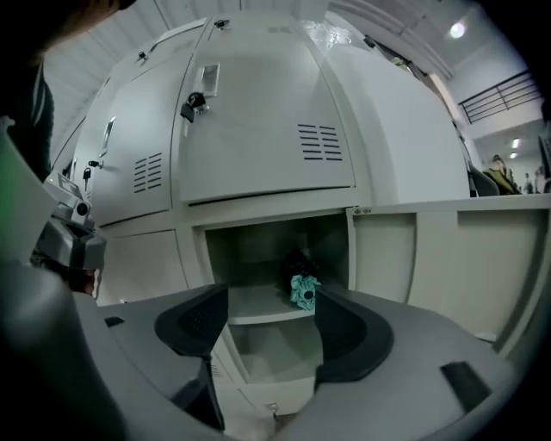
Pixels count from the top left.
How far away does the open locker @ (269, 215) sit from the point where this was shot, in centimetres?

Its depth is about 18.0 centimeters.

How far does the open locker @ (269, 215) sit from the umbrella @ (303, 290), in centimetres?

roughly 18.0 centimeters

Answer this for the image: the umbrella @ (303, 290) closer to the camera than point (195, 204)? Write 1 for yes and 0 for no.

0

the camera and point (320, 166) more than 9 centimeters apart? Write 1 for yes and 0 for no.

1

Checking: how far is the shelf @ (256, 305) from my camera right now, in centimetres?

26.3 centimeters, roughly.

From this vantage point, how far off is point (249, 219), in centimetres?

Its depth is about 19.2 centimeters.

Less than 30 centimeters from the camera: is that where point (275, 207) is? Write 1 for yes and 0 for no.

1

